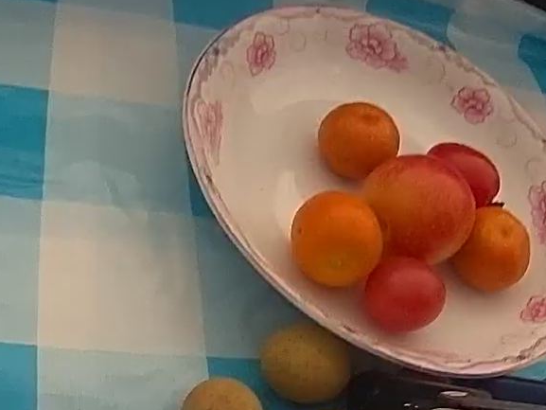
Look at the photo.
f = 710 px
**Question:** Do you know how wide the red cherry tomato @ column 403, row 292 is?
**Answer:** 28 mm wide.

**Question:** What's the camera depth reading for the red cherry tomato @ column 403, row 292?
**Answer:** Roughly 238 mm from the viewpoint.

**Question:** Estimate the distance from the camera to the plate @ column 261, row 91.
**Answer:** The depth is 295 mm.

